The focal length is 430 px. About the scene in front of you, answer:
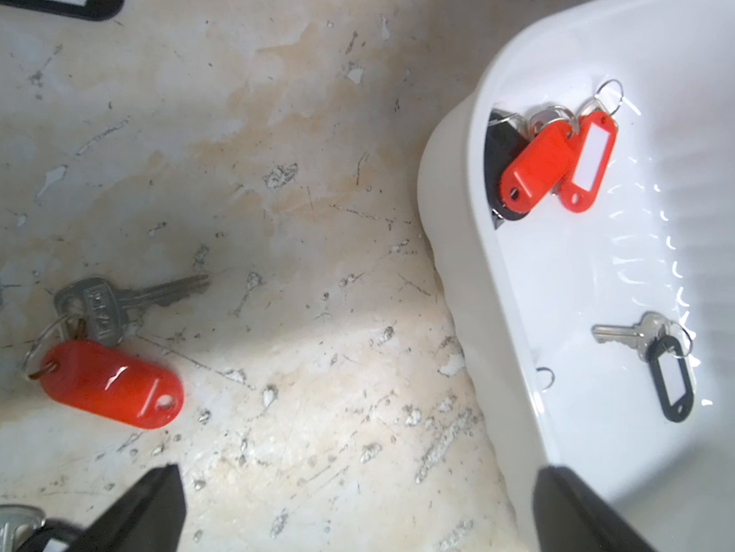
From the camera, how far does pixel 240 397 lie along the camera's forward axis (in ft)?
0.575

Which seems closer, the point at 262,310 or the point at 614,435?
the point at 262,310

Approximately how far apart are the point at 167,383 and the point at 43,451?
0.147 ft

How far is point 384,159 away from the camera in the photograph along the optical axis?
0.611 ft

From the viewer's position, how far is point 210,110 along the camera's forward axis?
6.48 inches

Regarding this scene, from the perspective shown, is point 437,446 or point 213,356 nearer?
point 213,356

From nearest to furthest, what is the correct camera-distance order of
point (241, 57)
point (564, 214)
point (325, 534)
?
point (241, 57), point (325, 534), point (564, 214)

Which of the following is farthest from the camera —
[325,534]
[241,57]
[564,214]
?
[564,214]

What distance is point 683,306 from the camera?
240mm

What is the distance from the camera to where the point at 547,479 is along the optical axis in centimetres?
9.4

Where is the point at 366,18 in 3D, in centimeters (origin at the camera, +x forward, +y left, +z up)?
(18.0, 0.1, 10.5)

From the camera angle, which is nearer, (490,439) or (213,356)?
(213,356)

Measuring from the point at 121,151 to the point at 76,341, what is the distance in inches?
2.56

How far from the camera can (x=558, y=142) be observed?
0.191 m

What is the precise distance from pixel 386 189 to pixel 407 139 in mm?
23

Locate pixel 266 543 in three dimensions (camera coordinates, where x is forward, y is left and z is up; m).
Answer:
(0.182, 0.041, -0.100)

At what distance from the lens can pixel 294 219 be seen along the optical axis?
0.580 ft

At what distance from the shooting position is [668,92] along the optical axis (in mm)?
200

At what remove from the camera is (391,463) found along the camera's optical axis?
19.6 centimetres

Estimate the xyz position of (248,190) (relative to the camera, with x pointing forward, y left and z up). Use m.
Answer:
(0.171, 0.048, 0.032)

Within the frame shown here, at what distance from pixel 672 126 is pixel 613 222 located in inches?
2.00

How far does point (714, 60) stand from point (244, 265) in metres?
0.211

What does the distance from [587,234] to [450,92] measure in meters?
0.098
